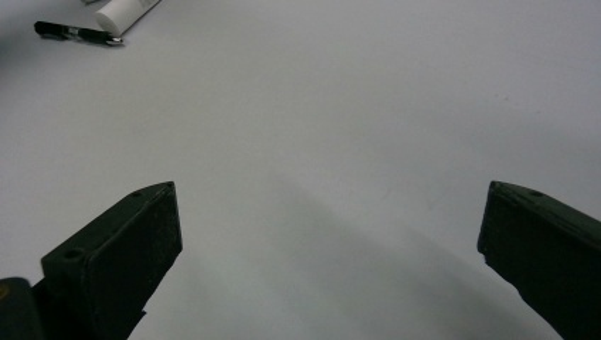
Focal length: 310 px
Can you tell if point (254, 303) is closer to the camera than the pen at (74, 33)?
Yep
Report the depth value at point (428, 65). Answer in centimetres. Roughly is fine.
~18 centimetres
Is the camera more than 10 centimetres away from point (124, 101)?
Yep
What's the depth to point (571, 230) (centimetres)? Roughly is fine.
~6 centimetres
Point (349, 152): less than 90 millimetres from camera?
Nope
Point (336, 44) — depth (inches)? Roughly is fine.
~8 inches
